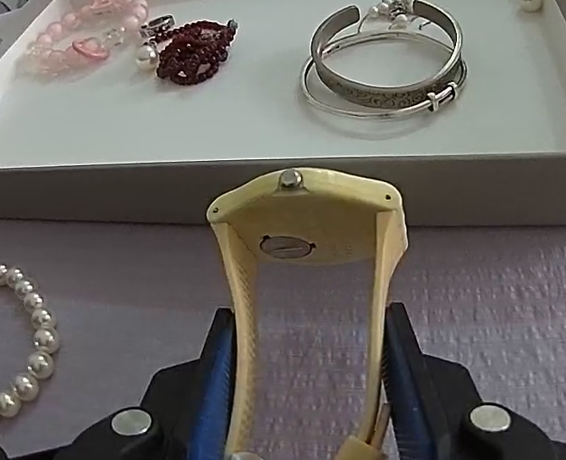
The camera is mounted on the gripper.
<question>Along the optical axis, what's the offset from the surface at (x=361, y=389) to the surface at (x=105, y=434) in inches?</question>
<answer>Roughly -2.5 in.</answer>
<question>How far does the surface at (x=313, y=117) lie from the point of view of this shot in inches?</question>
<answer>Approximately 8.4 in.</answer>
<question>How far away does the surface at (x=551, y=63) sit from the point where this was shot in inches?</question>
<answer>It's about 8.0 in away.</answer>
